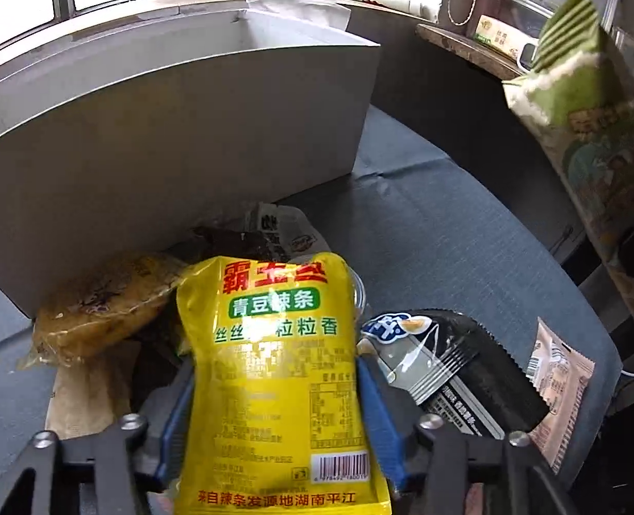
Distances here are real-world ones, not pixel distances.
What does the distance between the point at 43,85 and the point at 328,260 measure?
12.49 inches

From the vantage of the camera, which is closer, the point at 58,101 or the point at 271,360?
the point at 271,360

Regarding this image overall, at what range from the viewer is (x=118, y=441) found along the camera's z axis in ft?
0.191

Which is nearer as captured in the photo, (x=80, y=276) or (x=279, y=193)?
(x=80, y=276)

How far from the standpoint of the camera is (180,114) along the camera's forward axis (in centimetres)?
13.8

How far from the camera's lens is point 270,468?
0.284 ft

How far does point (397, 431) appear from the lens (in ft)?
0.246

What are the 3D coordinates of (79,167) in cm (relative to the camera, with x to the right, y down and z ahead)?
(-11.1, -4.5, 11.6)

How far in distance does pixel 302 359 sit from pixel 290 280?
1.25 inches

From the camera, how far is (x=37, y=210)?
11.0 centimetres

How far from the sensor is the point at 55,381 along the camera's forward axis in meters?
0.113

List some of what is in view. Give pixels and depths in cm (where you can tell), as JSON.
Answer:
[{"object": "pink sachet", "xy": [556, 385]}, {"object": "white box", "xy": [164, 147], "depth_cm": 14.5}, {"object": "black pack", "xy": [458, 374], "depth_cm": 11.6}, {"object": "brownish pack", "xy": [102, 318], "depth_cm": 11.7}, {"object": "green-topped bag", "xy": [608, 153]}, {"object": "yellow pouch", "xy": [278, 400], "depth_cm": 9.9}]

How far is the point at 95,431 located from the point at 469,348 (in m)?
0.173

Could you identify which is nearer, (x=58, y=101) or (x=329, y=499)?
(x=329, y=499)

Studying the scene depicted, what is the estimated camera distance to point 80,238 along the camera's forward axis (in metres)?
0.140

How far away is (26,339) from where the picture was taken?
134mm

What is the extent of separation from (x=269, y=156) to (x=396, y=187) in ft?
0.421

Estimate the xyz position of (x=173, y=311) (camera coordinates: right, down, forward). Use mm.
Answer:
(-66, 25, 135)
